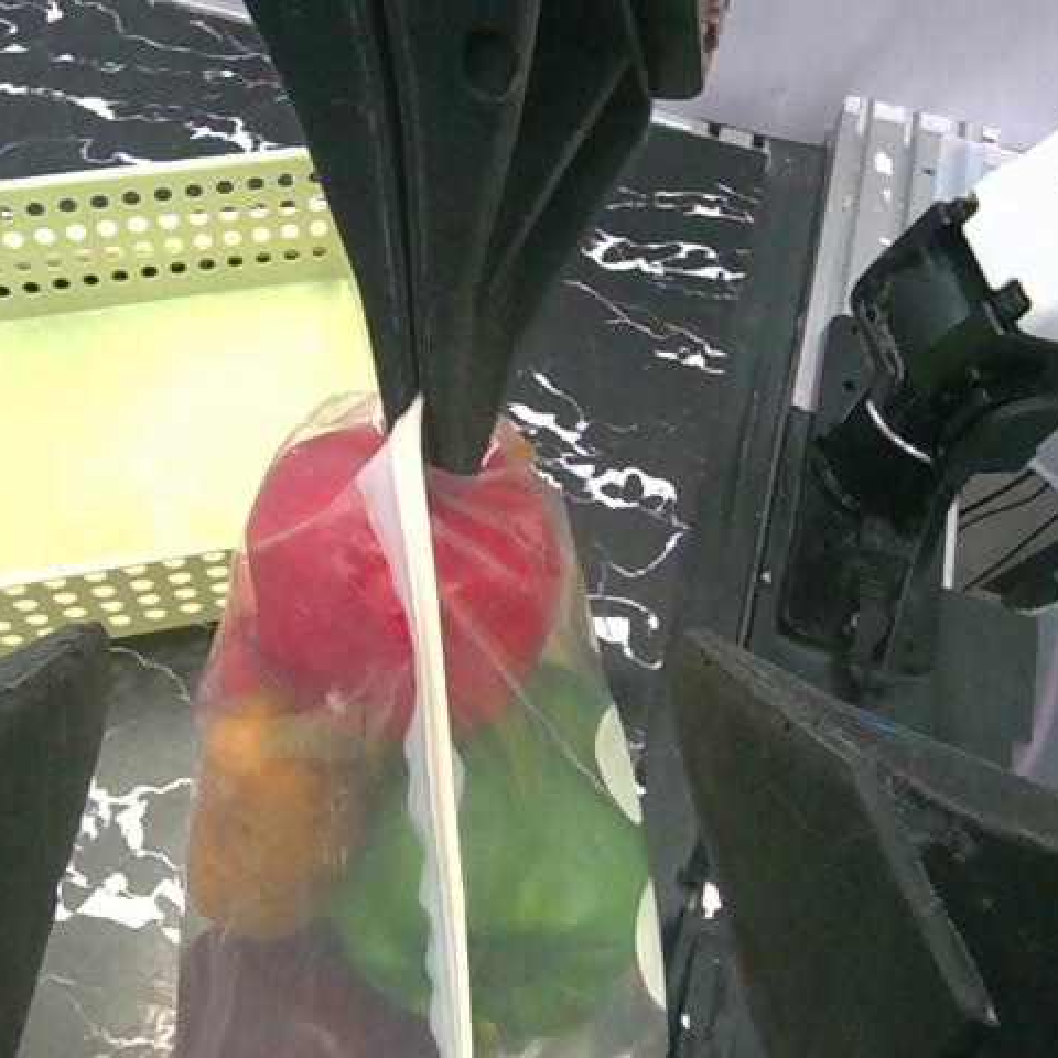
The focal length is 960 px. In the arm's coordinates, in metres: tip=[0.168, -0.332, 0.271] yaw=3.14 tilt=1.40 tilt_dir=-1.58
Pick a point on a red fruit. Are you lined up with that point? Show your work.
Red fruit: at (331, 618)
Spot straight below the gripper: (380, 718)
Error right in the picture: about -0.009 m
Error up in the picture: about 0.019 m
Picture right, in the arm's axes = (cos(yaw), sin(yaw)) = (cos(3.14), sin(3.14)) = (-1.000, 0.002)
Picture up, in the arm's axes = (-sin(yaw), cos(yaw)) = (-0.002, -1.000)
Move = error right * picture right + error up * picture up = -0.009 * (-1.000, 0.002) + 0.019 * (-0.002, -1.000) = (0.009, -0.019) m
New position = tip + move = (0.168, -0.332) + (0.009, -0.019) = (0.177, -0.351) m
Length of the move = sqrt(0.009^2 + (-0.019)^2) = 0.021 m
Lined up (within 0.02 m)? 0.021 >= 0.02, so no
